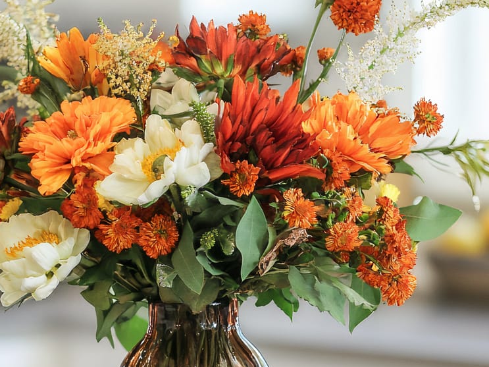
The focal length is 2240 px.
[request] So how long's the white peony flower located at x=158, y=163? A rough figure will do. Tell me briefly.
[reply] Approximately 9 cm.
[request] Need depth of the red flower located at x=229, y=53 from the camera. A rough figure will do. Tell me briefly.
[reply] Close to 166 cm.
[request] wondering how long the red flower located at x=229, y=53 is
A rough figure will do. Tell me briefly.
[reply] Maybe 9 cm.
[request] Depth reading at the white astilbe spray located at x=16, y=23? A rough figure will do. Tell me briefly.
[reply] Somewhere near 174 cm.
